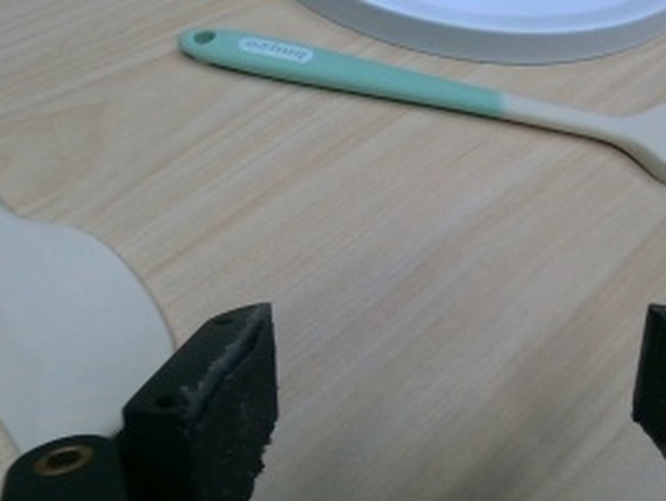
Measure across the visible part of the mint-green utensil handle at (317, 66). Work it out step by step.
Actual size ≈ 10.8 cm
Endpoints: (179, 39), (503, 104)
Size in pixels = sqrt((503 - 179)^2 + (104 - 39)^2) = 330 px
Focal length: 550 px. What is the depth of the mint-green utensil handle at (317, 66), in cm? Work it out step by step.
Distance from the camera = focal length * actual size / size in pixels = 550 * 10.8 / 330 = 18.0 cm
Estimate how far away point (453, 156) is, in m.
0.17
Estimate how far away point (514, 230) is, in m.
0.16
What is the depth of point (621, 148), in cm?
17.9
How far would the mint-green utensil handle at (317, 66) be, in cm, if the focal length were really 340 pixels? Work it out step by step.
Distance from the camera = focal length * actual size / size in pixels = 340 * 10.8 / 330 = 11.1 cm
